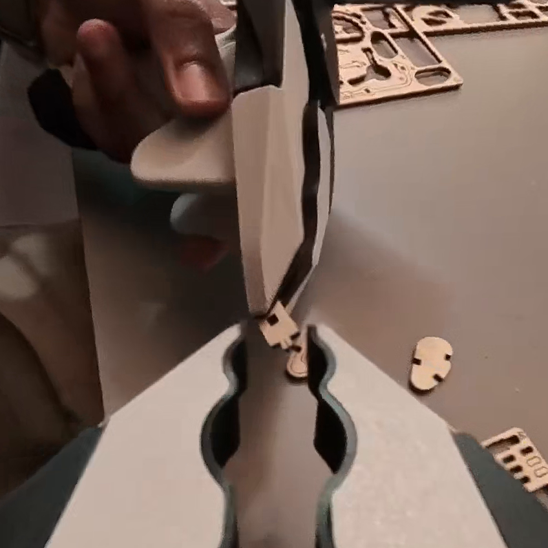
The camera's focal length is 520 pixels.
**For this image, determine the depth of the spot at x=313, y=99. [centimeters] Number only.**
21.5

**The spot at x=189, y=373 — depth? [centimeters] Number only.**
10.7

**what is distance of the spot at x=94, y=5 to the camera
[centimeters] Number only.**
22.6

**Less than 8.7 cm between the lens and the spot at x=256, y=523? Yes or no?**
No.

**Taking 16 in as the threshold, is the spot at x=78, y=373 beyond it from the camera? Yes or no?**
No.

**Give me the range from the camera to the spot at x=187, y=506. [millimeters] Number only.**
73

